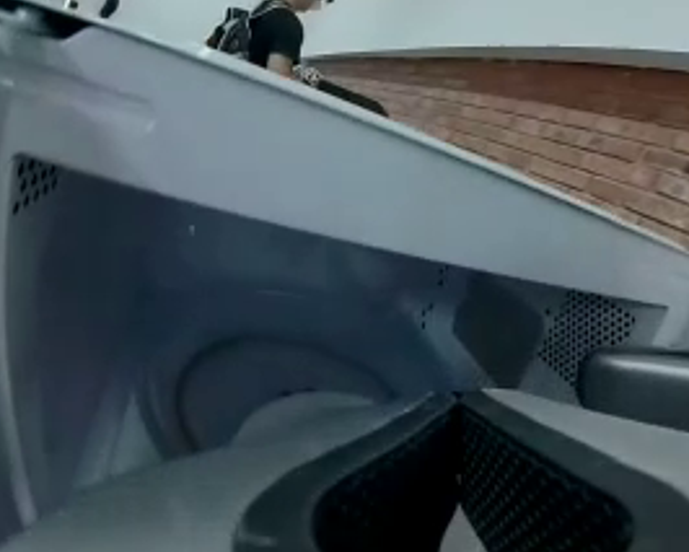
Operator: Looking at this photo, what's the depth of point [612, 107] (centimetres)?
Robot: Approx. 80.1 cm
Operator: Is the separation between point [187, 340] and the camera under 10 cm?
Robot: No
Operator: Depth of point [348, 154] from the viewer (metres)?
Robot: Approx. 0.094 m
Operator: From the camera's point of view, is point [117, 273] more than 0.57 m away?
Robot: No
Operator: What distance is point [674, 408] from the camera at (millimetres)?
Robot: Approx. 90 mm
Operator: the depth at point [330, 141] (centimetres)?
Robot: Approx. 9.2 cm
